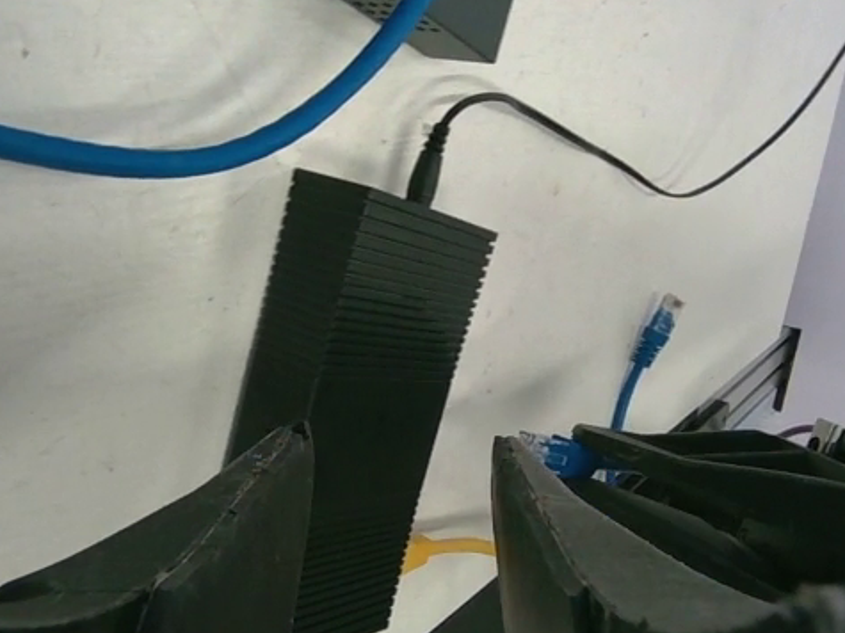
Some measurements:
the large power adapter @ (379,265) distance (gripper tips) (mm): 71
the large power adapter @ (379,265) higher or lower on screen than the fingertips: higher
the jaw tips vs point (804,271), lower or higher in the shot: lower
